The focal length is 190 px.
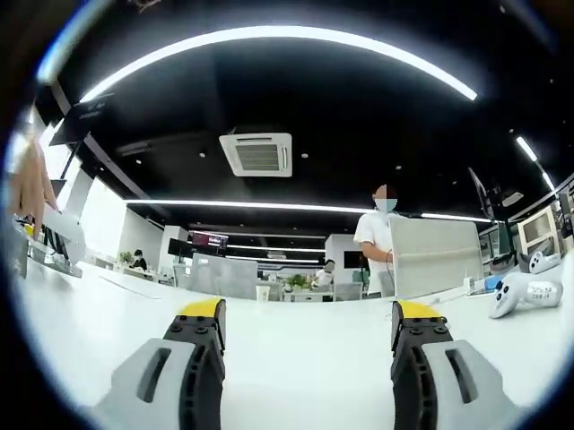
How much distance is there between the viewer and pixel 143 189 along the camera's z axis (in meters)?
3.353

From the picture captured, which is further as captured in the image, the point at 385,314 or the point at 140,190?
the point at 140,190

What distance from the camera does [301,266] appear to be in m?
5.108

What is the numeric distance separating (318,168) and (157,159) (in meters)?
2.906

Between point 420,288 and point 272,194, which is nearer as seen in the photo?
point 420,288

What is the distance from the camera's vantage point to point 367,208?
13.010 feet

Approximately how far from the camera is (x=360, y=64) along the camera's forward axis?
1.361 metres

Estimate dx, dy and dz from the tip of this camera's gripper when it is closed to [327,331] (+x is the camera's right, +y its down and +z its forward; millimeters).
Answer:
(27, 116, 120)

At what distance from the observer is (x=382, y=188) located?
1.409m

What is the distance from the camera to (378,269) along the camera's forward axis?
1.153m

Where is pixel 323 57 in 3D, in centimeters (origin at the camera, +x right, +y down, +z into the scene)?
(20.4, -156.5, 133.9)

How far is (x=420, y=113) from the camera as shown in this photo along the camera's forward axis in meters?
1.757

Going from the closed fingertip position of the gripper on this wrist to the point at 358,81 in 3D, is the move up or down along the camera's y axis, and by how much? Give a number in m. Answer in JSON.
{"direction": "up", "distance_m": 1.495}

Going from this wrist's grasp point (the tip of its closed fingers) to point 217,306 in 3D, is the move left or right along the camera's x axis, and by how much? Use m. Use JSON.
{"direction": "left", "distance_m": 0.059}

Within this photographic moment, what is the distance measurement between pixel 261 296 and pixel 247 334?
699 millimetres

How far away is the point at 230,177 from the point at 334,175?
1.812m

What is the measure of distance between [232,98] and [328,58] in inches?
45.70

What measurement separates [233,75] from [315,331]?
2239 mm

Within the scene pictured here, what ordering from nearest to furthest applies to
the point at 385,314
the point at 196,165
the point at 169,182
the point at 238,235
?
1. the point at 385,314
2. the point at 196,165
3. the point at 169,182
4. the point at 238,235

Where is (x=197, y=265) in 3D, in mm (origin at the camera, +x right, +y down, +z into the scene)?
(-676, 306, 1066)

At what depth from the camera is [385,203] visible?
4.422ft

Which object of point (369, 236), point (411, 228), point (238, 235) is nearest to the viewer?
point (411, 228)

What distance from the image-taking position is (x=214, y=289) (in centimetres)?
102.0

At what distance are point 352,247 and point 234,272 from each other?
443.1cm

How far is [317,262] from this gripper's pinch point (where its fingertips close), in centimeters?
514.9

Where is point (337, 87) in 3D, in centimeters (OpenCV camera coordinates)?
(37.8, -140.5, 164.9)

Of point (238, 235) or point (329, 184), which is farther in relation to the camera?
point (238, 235)
